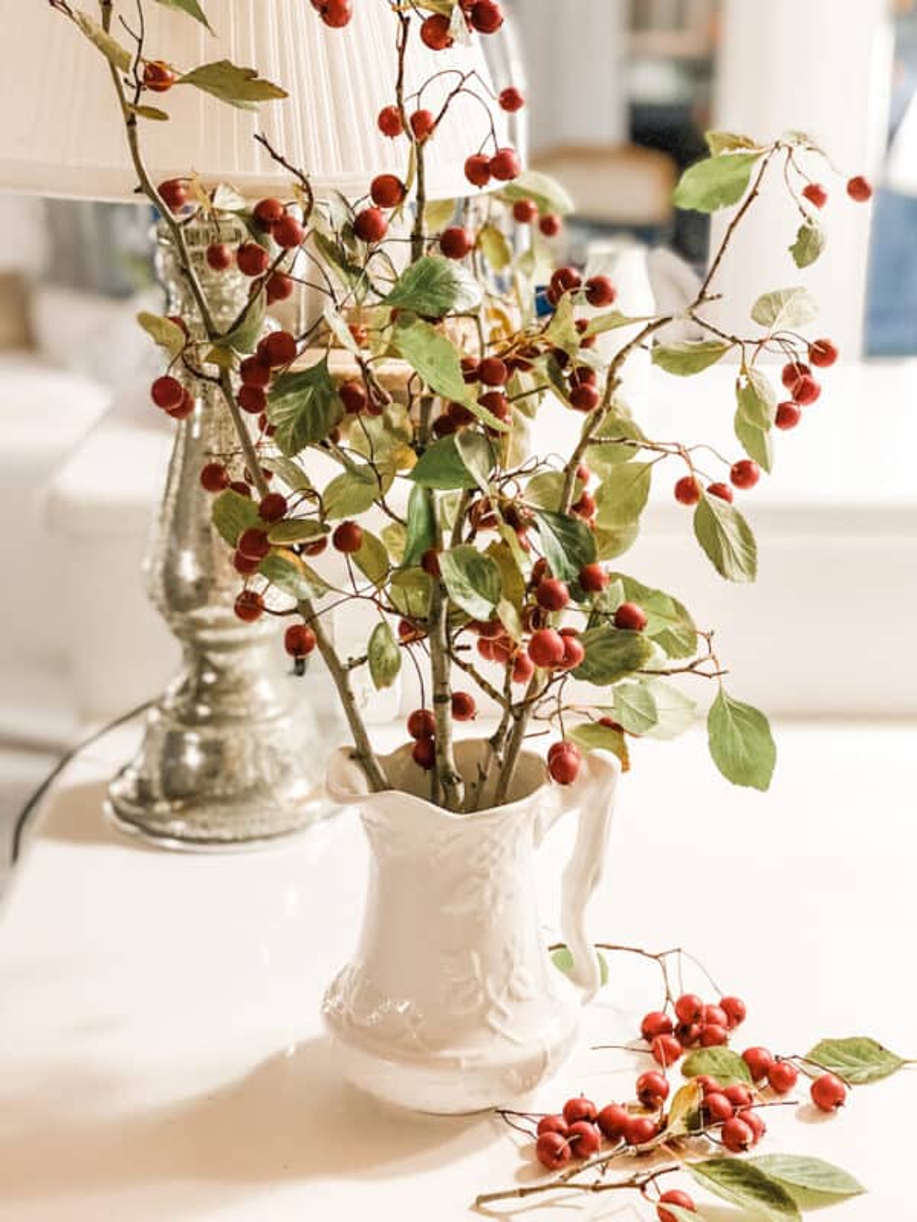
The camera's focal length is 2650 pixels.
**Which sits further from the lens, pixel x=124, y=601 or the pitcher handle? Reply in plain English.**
It's pixel x=124, y=601.

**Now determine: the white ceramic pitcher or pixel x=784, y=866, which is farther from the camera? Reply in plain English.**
Pixel x=784, y=866 is more distant.

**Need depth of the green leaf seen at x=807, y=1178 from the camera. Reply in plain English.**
The depth is 4.1 ft.

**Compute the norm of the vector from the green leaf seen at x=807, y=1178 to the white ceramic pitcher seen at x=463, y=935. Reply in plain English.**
It's about 0.7 ft.

